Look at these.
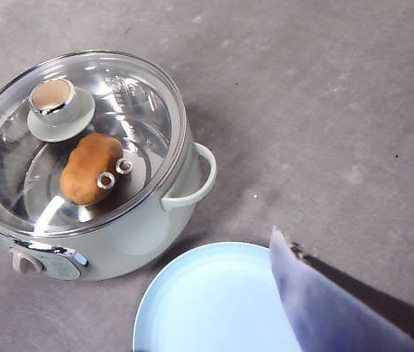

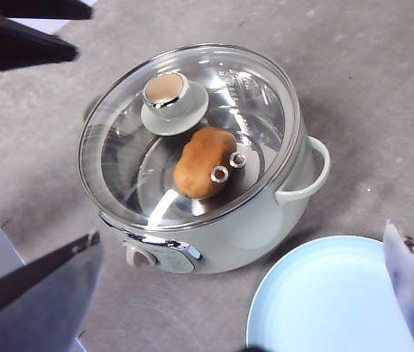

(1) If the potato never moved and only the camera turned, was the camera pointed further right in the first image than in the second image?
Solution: Yes.
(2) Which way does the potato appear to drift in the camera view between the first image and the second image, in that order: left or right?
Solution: Right.
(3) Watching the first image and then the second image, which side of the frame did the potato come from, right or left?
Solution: Left.
